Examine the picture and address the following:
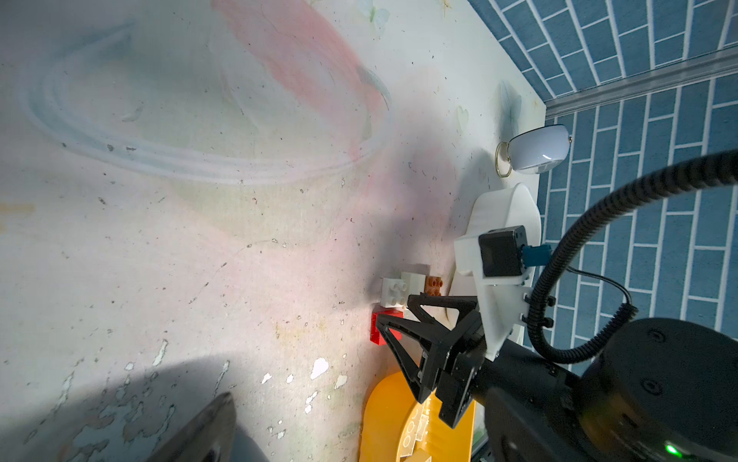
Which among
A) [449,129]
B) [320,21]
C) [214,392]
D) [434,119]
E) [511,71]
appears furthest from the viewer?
[511,71]

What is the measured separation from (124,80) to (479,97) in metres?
0.46

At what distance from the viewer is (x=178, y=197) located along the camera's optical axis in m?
0.17

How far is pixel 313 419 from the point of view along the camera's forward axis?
26.1 cm

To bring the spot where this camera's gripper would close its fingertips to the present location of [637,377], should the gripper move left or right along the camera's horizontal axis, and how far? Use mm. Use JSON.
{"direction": "right", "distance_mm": 128}

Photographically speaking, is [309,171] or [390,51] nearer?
[309,171]

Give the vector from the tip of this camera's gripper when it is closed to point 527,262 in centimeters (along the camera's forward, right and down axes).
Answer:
(8.8, 11.9, -4.4)

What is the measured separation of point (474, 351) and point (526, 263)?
72 millimetres

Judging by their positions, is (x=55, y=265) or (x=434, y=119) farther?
(x=434, y=119)

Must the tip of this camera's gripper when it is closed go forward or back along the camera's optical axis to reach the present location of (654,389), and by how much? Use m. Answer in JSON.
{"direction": "forward", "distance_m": 0.019}

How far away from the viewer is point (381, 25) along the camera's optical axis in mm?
278

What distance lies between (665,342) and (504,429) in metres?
0.11

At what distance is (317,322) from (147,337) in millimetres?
130

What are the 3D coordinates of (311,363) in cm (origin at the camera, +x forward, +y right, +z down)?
(25.4, -4.7, 10.2)

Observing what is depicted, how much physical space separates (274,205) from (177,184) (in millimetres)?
67

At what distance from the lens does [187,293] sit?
0.600ft

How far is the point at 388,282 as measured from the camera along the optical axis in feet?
1.00

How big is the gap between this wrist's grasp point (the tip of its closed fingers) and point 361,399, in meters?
0.23

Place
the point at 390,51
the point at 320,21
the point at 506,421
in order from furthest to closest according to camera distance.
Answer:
the point at 390,51, the point at 320,21, the point at 506,421

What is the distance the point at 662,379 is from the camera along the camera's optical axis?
11.4 centimetres

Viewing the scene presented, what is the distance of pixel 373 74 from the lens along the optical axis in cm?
27.5

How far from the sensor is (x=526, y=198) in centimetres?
43.2

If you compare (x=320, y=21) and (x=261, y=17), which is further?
(x=320, y=21)

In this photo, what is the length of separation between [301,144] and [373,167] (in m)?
0.09

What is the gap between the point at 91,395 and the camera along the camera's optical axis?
155 mm

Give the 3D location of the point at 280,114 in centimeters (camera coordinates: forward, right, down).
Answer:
(21.5, -6.7, -10.7)

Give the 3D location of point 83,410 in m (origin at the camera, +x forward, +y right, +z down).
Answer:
(0.153, -0.165, 0.087)
